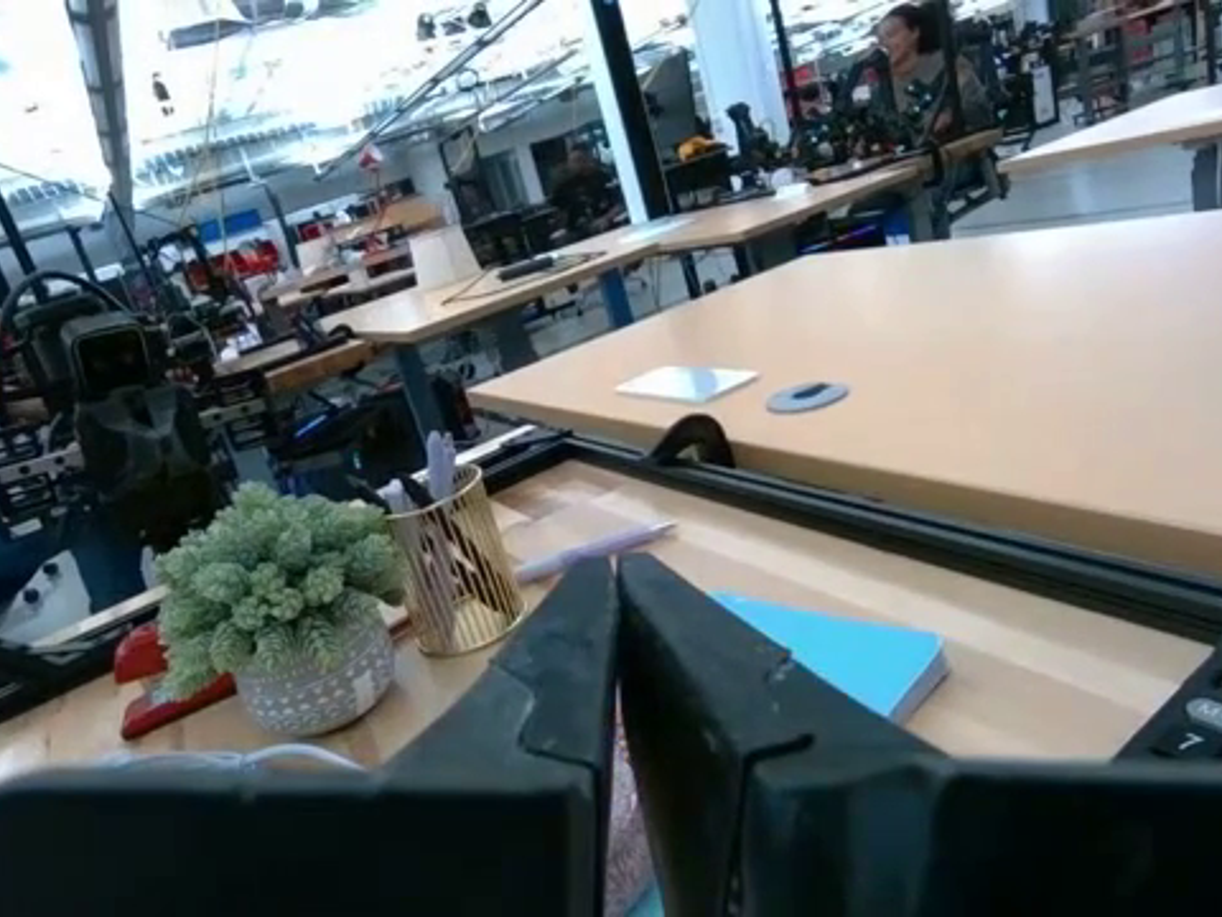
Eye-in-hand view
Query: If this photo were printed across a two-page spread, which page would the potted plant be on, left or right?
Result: left
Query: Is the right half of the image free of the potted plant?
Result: yes
